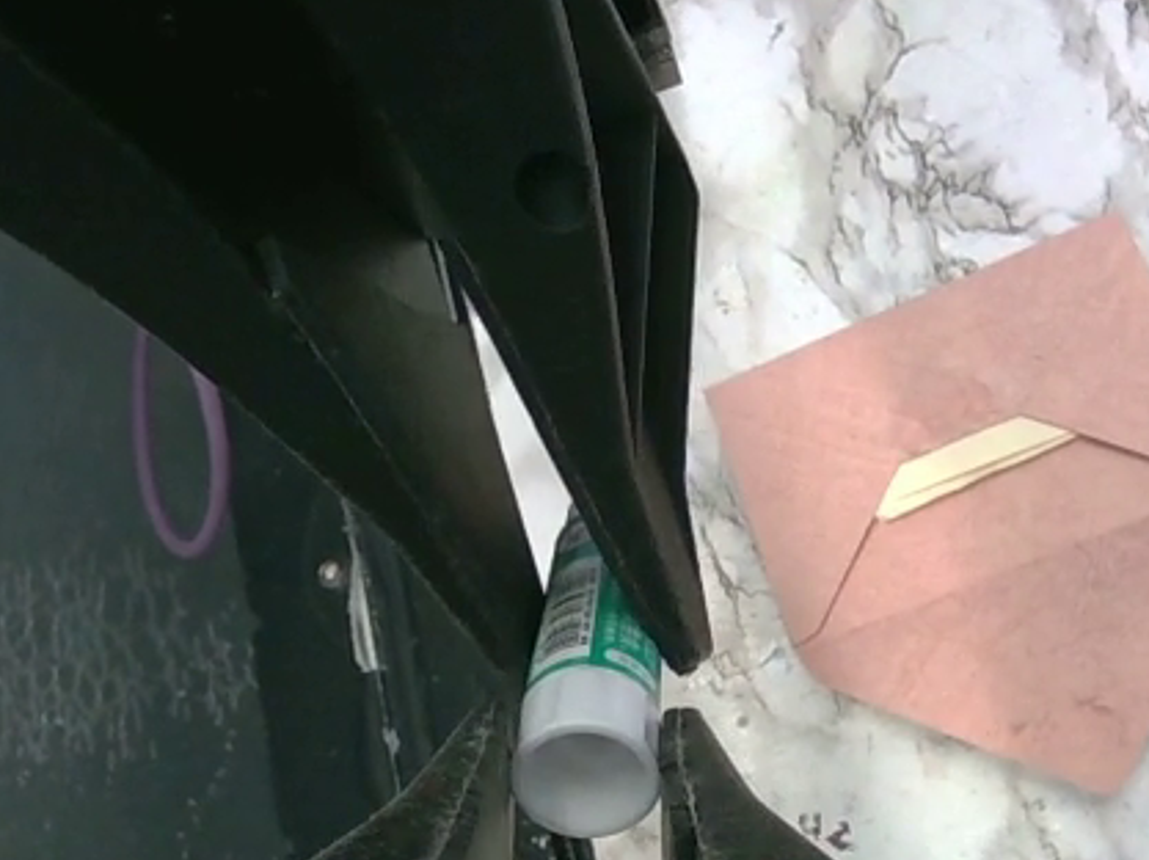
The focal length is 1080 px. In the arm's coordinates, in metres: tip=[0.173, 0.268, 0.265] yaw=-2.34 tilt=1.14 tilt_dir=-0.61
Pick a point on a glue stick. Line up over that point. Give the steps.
Glue stick: pixel (588, 731)
Going straight down, the gripper lands at: (877, 804)
Gap right in the picture ≈ 0.004 m
Gap up in the picture ≈ -0.002 m
Picture right, in the arm's axes = (cos(yaw), sin(yaw)) = (cos(-2.34), sin(-2.34)) = (-0.696, -0.718)
Picture up, in the arm's axes = (-sin(yaw), cos(yaw)) = (0.718, -0.696)
Move = gap right × picture right + gap up × picture up = 0.004 × (-0.696, -0.718) + (-0.002) × (0.718, -0.696) = (-0.004, -0.001) m
New position = tip + move = (0.173, 0.268) + (-0.004, -0.001) = (0.169, 0.267) m
Distance to move = √((-0.004)² + (-0.001)²) = 0.004 m
Lined up already (within 0.02 m)? 0.004 < 0.02, so yes
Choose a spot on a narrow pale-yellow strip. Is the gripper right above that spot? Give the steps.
Narrow pale-yellow strip: pixel (1015, 442)
Going straight down, the gripper lands at: (877, 804)
Gap right in the picture ≈ 0.058 m
Gap up in the picture ≈ 0.124 m
Picture right, in the arm's axes = (cos(yaw), sin(yaw)) = (cos(-2.34), sin(-2.34)) = (-0.696, -0.718)
Picture up, in the arm's axes = (-sin(yaw), cos(yaw)) = (0.718, -0.696)
Move = gap right × picture right + gap up × picture up = 0.058 × (-0.696, -0.718) + 0.124 × (0.718, -0.696) = (0.049, -0.128) m
New position = tip + move = (0.173, 0.268) + (0.049, -0.128) = (0.222, 0.140) m
Distance to move = √(0.049² + (-0.128)²) = 0.137 m
Lined up (within 0.02 m)? 0.137 ≥ 0.02, so no
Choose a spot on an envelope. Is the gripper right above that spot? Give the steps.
Envelope: pixel (1029, 610)
Going straight down, the gripper lands at: (877, 804)
Gap right in the picture ≈ 0.056 m
Gap up in the picture ≈ 0.063 m
Picture right, in the arm's axes = (cos(yaw), sin(yaw)) = (cos(-2.34), sin(-2.34)) = (-0.696, -0.718)
Picture up, in the arm's axes = (-sin(yaw), cos(yaw)) = (0.718, -0.696)
Move = gap right × picture right + gap up × picture up = 0.056 × (-0.696, -0.718) + 0.063 × (0.718, -0.696) = (0.006, -0.084) m
New position = tip + move = (0.173, 0.268) + (0.006, -0.084) = (0.179, 0.184) m
Distance to move = √(0.006² + (-0.084)²) = 0.084 m
Lined up (within 0.02 m)? 0.084 ≥ 0.02, so no
